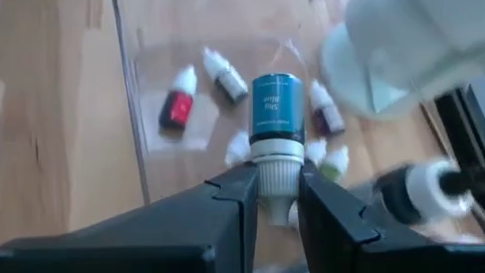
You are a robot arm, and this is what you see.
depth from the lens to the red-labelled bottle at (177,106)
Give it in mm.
Approx. 231 millimeters.

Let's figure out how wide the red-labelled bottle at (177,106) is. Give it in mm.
Approx. 19 millimeters.

